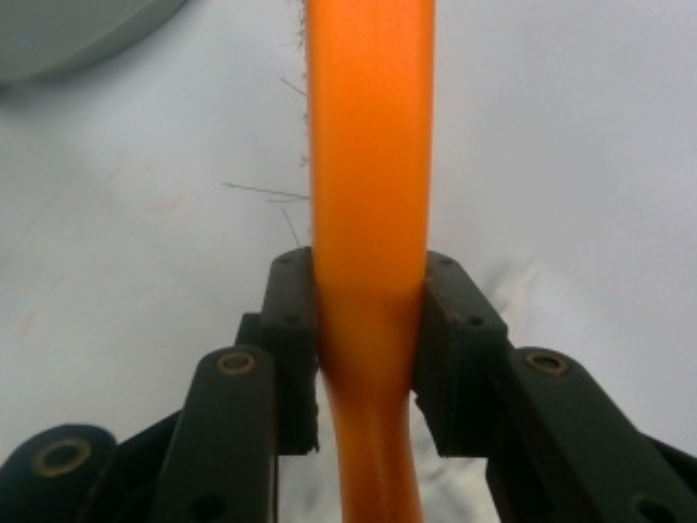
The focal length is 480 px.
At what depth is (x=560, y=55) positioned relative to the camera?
22.5cm

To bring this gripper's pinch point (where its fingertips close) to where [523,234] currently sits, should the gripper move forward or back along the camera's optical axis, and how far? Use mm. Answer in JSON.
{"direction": "forward", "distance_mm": 103}

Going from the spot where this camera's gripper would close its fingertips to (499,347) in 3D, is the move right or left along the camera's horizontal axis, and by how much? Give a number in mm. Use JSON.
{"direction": "right", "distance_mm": 22}

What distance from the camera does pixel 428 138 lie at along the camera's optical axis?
84 millimetres

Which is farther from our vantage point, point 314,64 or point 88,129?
point 88,129

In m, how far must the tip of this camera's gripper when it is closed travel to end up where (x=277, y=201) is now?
0.134

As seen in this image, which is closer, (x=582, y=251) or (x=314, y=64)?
(x=314, y=64)

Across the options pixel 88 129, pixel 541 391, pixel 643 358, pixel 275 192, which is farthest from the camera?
pixel 88 129

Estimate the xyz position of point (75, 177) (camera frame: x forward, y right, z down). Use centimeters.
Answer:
(25.9, -15.6, -4.8)

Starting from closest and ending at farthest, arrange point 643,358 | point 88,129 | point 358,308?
point 358,308, point 643,358, point 88,129

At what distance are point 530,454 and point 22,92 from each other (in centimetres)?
32.9

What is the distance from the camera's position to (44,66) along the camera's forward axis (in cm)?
25.4

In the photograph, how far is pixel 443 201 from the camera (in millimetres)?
224

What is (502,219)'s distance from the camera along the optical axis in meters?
0.218

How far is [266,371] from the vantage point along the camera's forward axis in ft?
0.226

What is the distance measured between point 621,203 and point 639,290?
1.50 inches

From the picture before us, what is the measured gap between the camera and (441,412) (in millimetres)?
81

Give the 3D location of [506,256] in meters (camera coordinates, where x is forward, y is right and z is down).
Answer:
(0.215, 0.070, -0.002)

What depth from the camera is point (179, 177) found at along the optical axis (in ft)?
0.815

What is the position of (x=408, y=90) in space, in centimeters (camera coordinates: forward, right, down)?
(8.0, 1.0, -2.9)

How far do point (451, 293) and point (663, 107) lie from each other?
190 millimetres

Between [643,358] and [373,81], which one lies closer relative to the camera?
[373,81]

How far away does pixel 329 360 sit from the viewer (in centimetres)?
9.3

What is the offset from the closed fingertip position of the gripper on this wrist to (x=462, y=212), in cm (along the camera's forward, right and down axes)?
(10.9, 5.0, -2.9)

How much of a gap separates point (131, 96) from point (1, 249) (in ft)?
0.381

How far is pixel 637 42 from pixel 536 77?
0.045 meters
